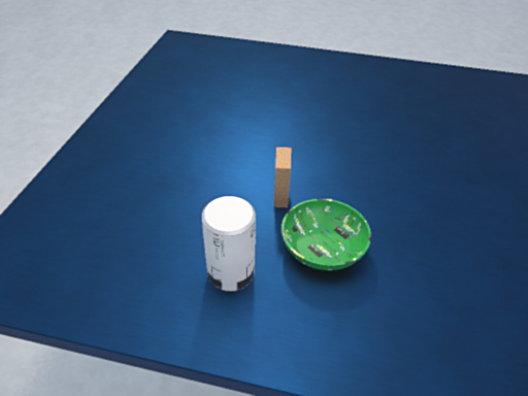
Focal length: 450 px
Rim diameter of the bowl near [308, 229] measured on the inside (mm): 123
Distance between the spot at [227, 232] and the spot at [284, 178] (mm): 188
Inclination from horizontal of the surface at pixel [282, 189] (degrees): 90
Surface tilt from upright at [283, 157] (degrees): 90
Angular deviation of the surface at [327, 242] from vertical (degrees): 90
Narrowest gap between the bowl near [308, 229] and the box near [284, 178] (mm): 30
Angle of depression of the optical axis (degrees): 44
